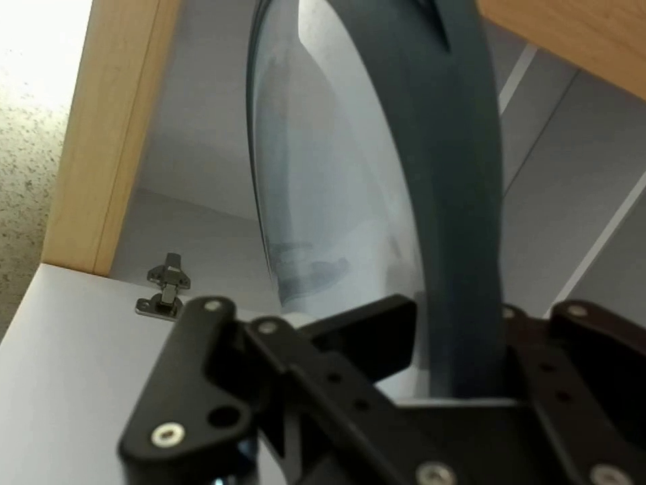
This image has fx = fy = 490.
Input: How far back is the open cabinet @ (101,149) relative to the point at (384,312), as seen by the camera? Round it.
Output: 34 centimetres
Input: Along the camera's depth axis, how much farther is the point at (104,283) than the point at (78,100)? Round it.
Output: 8 centimetres
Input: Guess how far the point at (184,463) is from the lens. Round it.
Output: 8 centimetres
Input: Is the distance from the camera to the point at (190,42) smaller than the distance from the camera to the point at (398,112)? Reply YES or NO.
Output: NO
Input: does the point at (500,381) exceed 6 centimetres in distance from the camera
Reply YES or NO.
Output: YES
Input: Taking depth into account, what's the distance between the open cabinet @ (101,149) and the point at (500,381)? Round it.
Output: 46 centimetres
